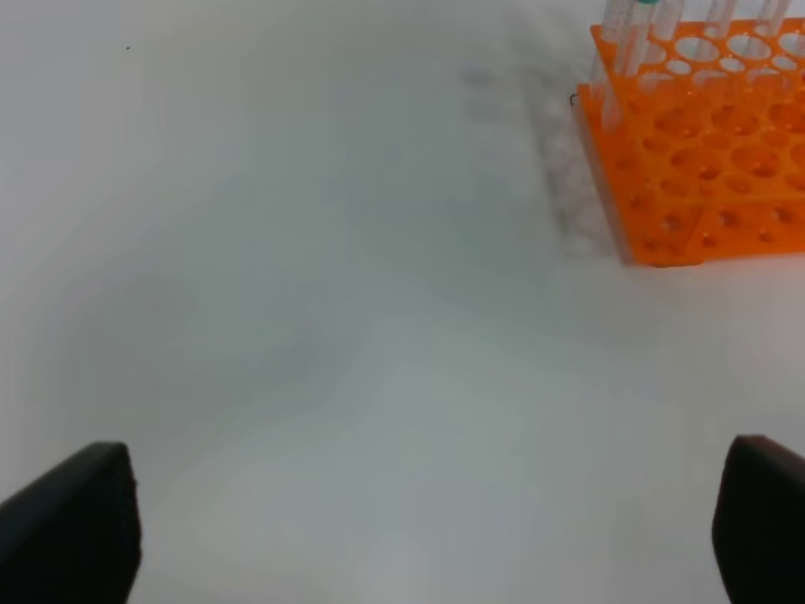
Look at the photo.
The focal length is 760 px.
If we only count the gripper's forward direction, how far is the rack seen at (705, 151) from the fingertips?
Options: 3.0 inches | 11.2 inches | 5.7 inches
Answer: 11.2 inches
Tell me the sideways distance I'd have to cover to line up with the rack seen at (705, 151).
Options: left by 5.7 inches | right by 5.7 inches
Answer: right by 5.7 inches
